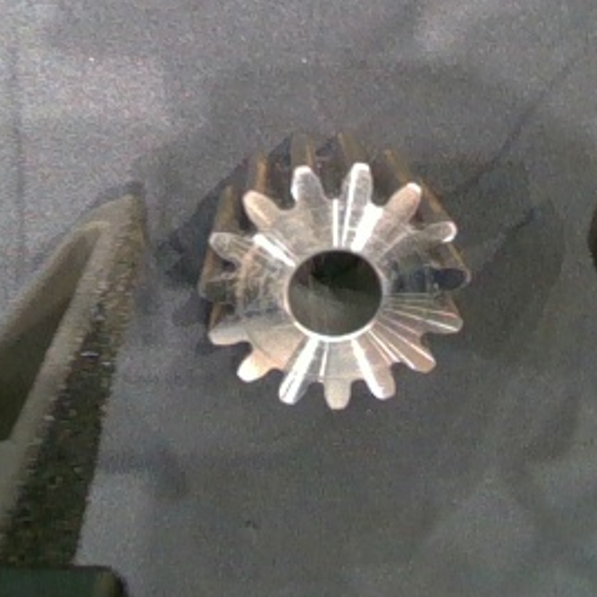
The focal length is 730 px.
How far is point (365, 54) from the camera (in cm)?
12.4
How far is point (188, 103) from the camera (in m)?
0.127
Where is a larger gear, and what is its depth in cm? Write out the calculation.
Pixel: (336, 271)
Edges: (207, 259), (461, 284)
Span in pixels = sqrt((461 - 207)^2 + (284 - 259)^2) = 255 px
Actual span ≈ 3.9 cm
Depth = focal length * actual span / span in pixels = 730 * 3.9 / 255 = 11.2 cm
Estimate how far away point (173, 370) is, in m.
0.146
